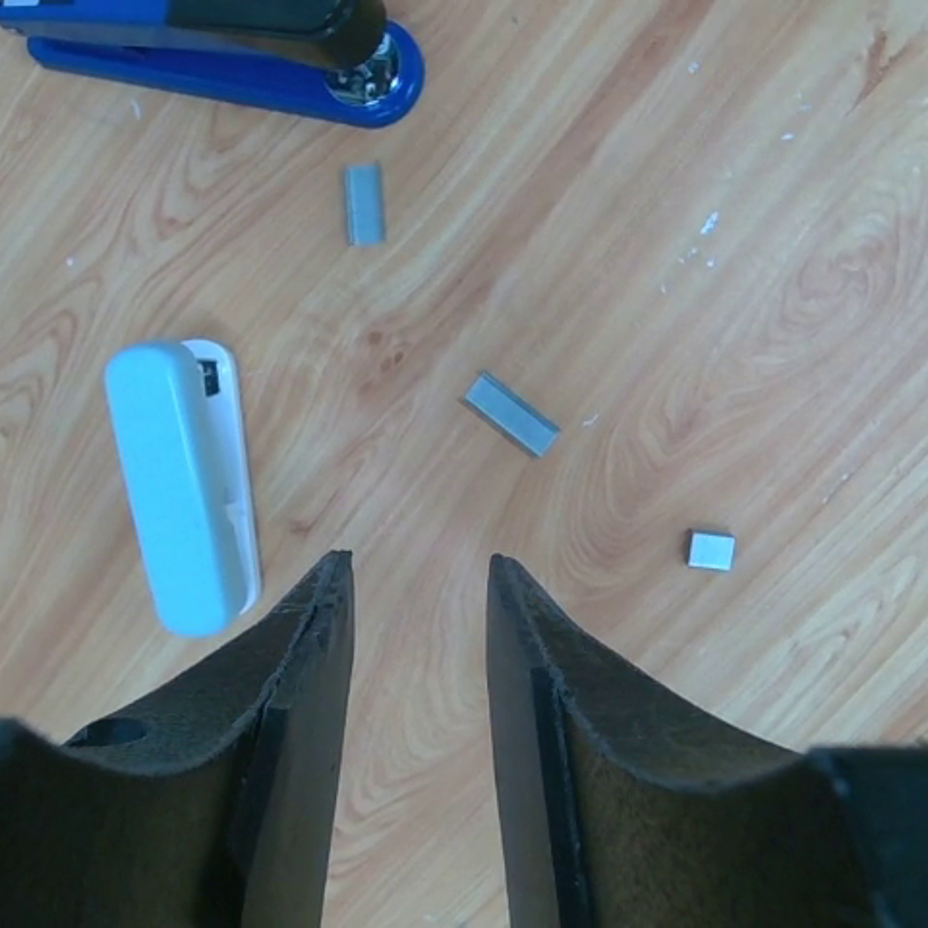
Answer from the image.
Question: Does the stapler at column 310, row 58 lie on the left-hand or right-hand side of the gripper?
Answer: Left.

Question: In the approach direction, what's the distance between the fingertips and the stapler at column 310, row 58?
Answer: The stapler at column 310, row 58 is 18.5cm ahead.

